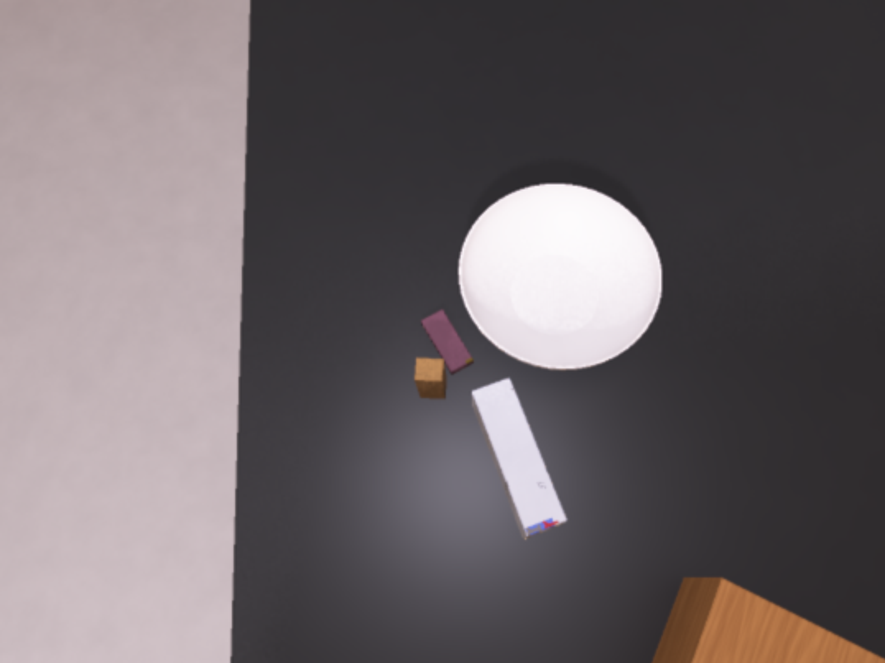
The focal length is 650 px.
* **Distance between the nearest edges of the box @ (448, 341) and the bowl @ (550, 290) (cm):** 2.6
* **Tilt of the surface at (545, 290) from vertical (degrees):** 90
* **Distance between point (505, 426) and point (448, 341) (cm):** 9.5
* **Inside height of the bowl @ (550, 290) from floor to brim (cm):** 4.2
